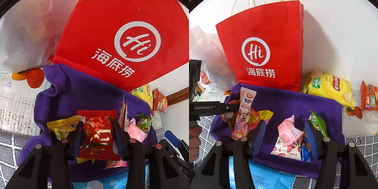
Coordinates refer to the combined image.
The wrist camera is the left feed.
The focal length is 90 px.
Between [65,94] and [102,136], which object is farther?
[65,94]

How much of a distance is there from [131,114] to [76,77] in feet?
0.652

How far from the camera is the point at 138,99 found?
10.70 inches

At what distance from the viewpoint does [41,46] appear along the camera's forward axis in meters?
0.130

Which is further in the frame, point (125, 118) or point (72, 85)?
point (72, 85)

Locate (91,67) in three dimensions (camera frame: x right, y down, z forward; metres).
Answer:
(-0.006, -0.056, 0.178)

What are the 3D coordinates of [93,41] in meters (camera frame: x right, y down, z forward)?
(-0.003, -0.085, 0.126)

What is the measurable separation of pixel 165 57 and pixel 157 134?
0.376 m

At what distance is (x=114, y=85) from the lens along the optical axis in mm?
223

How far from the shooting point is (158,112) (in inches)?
17.68

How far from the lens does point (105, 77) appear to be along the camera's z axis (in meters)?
0.200

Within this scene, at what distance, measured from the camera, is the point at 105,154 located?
88 millimetres

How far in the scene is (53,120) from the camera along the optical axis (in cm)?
13.2

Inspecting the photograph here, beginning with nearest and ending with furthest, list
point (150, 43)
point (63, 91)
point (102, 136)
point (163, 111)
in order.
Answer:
point (102, 136), point (150, 43), point (63, 91), point (163, 111)

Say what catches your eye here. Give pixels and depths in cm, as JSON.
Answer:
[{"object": "small yellow packet", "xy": [62, 126], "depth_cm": 12.3}, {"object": "purple cloth", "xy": [76, 93], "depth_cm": 19.3}, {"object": "red snack packet", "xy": [98, 134], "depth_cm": 9.2}]

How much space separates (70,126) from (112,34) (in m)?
0.154

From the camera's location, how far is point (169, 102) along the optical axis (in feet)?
1.554

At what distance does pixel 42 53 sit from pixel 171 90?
662mm
